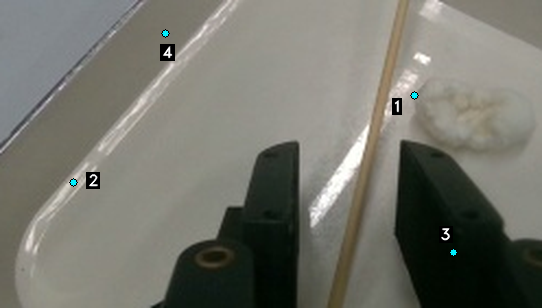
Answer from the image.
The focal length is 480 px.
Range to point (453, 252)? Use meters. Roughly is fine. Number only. 0.07
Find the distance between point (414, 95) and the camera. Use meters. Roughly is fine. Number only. 0.13
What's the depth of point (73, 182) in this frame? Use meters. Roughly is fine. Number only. 0.13
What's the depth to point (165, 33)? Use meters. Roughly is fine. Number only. 0.14
